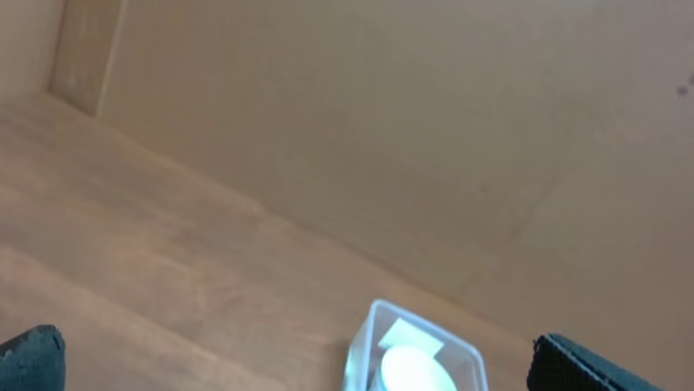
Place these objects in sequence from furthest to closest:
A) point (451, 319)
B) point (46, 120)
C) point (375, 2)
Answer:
point (451, 319) → point (46, 120) → point (375, 2)

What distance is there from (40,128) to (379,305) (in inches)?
25.63

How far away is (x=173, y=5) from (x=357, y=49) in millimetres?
320

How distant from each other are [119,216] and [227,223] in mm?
188

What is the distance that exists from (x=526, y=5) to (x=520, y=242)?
0.421 meters

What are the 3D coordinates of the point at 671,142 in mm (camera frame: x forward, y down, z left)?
(805, -85, -516)

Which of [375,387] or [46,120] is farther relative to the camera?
[46,120]

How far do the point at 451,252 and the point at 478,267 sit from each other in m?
0.061

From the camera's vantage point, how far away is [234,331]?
665 mm

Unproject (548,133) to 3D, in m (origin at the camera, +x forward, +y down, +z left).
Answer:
(0.816, -0.102, -0.330)

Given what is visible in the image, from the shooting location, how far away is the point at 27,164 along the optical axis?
2.306 ft

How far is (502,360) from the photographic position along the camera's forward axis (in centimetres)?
92.8

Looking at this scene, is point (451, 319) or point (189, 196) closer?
point (189, 196)

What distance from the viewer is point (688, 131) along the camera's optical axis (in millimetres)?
793

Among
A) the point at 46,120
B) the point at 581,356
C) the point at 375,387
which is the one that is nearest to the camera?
the point at 581,356

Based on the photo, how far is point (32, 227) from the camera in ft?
2.035

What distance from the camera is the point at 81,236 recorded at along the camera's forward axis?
2.139 ft

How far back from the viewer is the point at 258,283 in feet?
2.505

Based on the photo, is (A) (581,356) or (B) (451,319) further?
(B) (451,319)

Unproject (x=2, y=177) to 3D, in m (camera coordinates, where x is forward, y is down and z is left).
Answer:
(0.658, -0.026, 0.513)

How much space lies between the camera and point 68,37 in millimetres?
817

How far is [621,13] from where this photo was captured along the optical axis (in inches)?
28.36

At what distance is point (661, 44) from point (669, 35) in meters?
0.015
